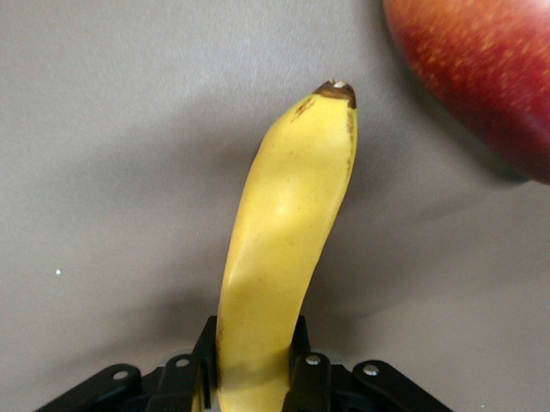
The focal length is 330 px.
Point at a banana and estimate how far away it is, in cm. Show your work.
Position in the image: (301, 171)
Edge pixels: (232, 232), (319, 257)
Size in pixels = √((319 − 232)² + (257 − 232)²) = 91 px
True size ≈ 3.2 cm
Depth = focal length × true size ÷ size in pixels = 330 × 3.2 ÷ 91 = 11.6 cm
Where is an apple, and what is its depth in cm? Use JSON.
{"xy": [478, 53], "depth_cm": 9.5}
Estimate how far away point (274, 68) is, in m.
0.131
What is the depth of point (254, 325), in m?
0.124
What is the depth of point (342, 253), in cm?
15.6
